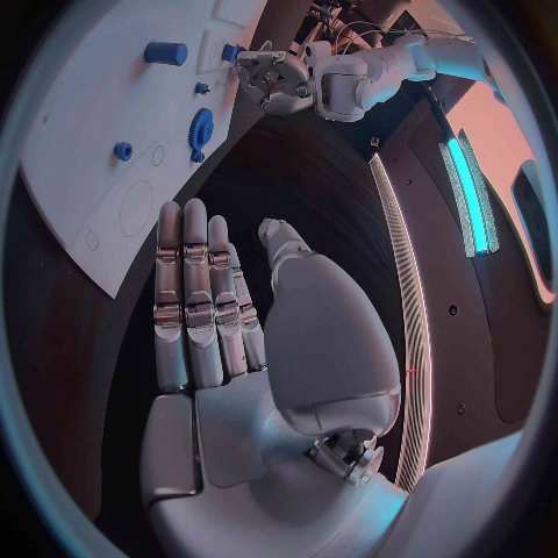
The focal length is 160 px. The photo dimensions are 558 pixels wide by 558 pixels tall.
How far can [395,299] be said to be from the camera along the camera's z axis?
4.878 feet

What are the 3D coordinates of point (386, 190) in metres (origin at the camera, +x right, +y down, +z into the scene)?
(1.906, -1.215, 2.102)

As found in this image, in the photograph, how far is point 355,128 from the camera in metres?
2.213

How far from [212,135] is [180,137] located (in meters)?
0.115

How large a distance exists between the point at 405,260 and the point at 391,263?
0.768 feet

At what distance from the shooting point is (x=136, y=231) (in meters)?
0.165

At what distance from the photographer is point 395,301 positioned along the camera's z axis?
57.98 inches

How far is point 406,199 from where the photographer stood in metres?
1.694

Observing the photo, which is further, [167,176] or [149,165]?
[167,176]

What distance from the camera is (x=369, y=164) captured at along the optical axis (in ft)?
8.559

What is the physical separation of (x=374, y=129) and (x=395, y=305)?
8.771 feet

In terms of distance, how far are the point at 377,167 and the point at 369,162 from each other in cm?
35.8

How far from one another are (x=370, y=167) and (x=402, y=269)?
6.555 feet

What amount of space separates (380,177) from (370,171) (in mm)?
297

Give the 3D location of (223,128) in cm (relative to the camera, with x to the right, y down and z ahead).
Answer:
(-12.1, -28.4, 29.1)

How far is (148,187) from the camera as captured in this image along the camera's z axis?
15.4 cm

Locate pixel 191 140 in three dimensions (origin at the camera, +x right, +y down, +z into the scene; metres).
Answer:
(-0.135, -0.180, 0.192)

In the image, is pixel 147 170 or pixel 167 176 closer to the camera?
pixel 147 170

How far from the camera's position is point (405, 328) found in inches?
56.60

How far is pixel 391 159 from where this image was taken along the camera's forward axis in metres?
2.029
